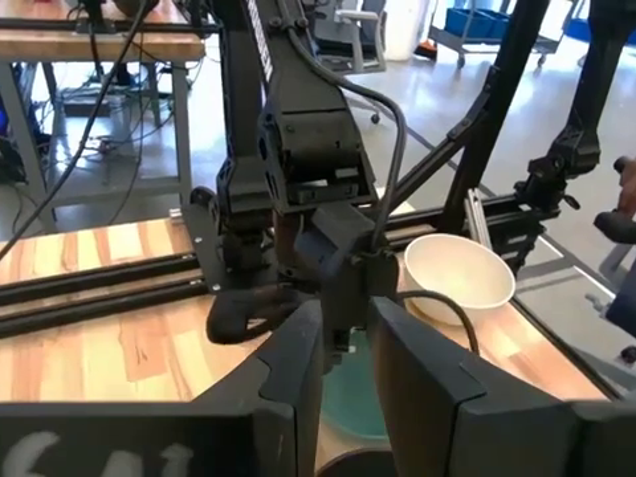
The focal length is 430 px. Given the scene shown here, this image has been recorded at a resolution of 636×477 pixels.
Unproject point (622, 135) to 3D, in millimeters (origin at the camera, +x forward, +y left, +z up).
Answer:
(3283, -2286, 773)

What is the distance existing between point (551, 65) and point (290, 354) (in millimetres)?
6277

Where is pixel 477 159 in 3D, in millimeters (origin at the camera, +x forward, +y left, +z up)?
(661, -242, 120)

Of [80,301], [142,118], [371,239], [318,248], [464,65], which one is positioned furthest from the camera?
[464,65]

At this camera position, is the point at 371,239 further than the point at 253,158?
No

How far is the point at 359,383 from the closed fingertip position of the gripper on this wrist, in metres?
0.384

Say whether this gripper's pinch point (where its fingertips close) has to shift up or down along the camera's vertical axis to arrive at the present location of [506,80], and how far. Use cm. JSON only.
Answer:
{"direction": "up", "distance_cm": 23.6}

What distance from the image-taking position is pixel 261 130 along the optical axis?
347 millimetres

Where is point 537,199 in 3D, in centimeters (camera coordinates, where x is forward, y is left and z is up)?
(84.9, -42.7, 7.6)

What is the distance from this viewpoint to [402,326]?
0.284 ft

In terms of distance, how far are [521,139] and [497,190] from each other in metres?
0.937

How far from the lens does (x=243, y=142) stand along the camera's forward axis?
519 millimetres

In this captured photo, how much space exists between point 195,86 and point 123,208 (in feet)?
5.632

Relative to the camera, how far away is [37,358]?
48.0cm

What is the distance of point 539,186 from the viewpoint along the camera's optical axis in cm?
83.5

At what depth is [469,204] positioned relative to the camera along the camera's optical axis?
2.312ft

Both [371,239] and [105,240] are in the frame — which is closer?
[371,239]

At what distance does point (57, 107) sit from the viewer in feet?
7.618

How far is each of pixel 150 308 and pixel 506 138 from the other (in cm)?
334.5

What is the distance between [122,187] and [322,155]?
6.071ft

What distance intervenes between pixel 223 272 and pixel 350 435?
27.2cm

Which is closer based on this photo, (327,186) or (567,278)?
(327,186)

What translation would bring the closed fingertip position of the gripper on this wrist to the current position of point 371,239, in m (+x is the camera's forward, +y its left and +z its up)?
(0.179, -0.029, 0.020)

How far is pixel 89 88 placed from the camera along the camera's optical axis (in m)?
2.588

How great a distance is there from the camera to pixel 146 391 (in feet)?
1.529

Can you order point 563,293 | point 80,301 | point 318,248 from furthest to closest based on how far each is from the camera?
1. point 563,293
2. point 80,301
3. point 318,248

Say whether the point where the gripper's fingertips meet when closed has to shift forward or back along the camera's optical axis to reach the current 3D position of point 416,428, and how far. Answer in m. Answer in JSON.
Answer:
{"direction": "back", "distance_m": 0.037}
